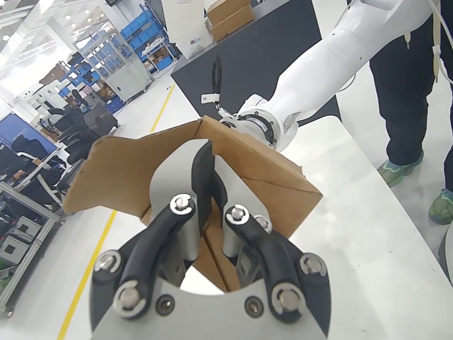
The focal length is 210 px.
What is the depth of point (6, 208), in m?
2.952
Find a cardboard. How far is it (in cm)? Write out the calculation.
Position in the image: (239, 19)
Edges: (212, 35), (252, 10)
Span in pixels = √((252 − 212)² + (35 − 10)²) = 47 px
Physical span ≈ 21.5 cm
Depth = focal length × physical span ÷ span in pixels = 210 × 21.5 ÷ 47 = 96.1 cm
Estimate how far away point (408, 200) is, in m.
0.925
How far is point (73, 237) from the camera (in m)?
2.363
